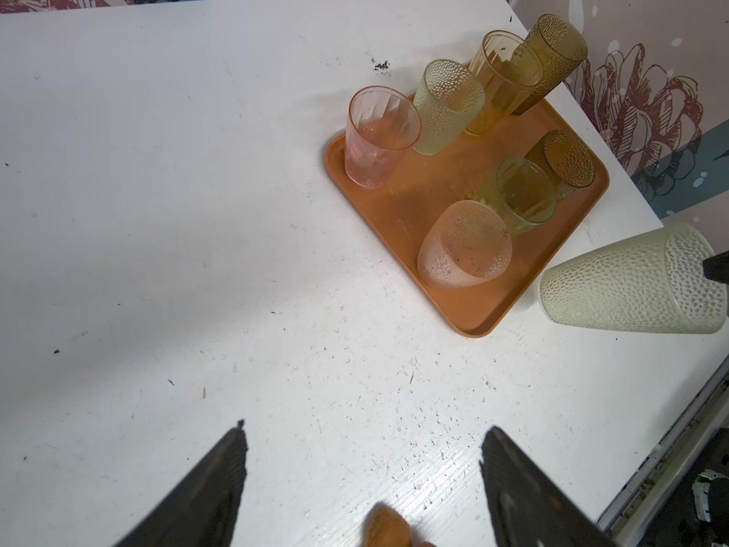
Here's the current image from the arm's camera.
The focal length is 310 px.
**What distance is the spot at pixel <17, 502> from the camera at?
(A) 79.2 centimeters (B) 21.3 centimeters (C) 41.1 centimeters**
B

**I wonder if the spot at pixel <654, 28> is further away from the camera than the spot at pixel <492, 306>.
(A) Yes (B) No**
A

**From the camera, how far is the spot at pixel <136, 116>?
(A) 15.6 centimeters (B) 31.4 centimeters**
B

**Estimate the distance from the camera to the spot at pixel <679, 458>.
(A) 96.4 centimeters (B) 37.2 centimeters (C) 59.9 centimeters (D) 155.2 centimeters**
B

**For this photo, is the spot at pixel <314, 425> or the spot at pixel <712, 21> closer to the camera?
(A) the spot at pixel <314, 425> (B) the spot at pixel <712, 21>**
A

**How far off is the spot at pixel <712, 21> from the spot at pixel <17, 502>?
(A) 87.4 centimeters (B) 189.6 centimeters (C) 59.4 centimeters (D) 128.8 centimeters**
A

